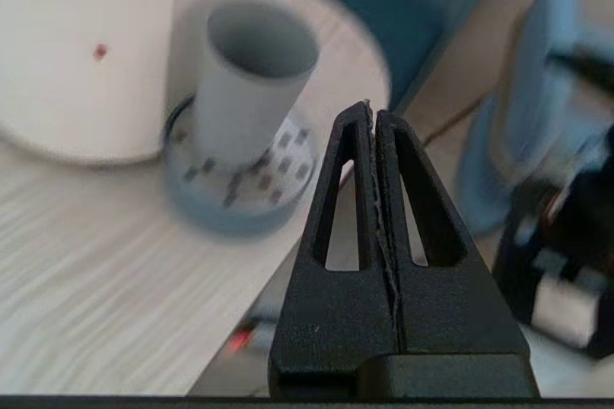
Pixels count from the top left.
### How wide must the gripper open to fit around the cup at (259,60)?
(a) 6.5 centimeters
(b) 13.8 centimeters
(a)

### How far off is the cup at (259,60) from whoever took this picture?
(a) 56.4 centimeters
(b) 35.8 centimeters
(b)

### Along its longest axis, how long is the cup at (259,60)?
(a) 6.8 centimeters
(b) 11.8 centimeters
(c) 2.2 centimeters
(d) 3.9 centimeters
(b)

